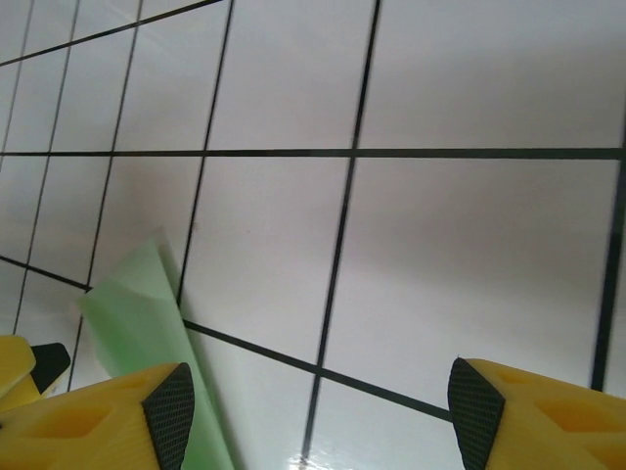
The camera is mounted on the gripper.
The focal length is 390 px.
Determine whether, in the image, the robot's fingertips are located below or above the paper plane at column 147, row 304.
below
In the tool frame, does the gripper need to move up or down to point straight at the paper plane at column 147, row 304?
down
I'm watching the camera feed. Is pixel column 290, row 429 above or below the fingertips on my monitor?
below
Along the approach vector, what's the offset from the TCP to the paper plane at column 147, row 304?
130 mm
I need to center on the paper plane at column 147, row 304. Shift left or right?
left
